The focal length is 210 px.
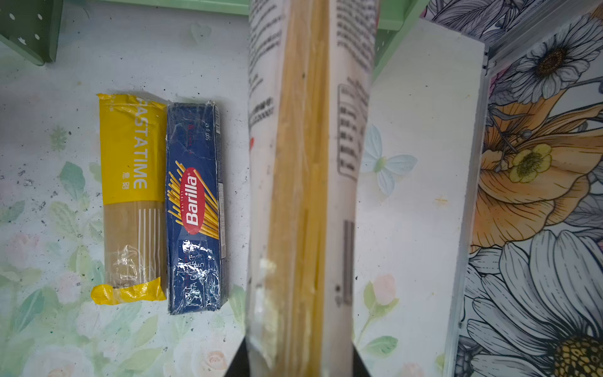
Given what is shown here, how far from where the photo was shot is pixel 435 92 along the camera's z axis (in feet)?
1.288

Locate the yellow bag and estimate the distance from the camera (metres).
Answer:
(132, 170), 0.283 metres

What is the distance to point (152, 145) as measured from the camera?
298 mm

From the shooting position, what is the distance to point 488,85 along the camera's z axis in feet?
1.504

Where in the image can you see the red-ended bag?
[303,163]

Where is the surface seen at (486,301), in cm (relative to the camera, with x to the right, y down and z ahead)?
(33.3, 16.5, 36.7)

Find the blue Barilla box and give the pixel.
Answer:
(194,195)

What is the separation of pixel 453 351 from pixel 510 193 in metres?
0.286

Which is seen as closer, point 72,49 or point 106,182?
point 106,182

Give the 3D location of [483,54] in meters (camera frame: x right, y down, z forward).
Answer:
(0.367, -0.266, 0.415)

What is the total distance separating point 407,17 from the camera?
0.796 ft

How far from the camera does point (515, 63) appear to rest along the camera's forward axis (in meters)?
0.423

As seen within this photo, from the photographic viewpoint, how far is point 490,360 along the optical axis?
34.2 centimetres

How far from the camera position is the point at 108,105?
294 mm

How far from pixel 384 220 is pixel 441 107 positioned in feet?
0.750

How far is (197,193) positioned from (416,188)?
352 mm

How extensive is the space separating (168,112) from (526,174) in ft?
1.886

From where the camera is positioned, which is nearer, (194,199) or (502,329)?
(194,199)

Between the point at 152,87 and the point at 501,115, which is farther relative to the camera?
the point at 501,115

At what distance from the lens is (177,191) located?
0.932 feet
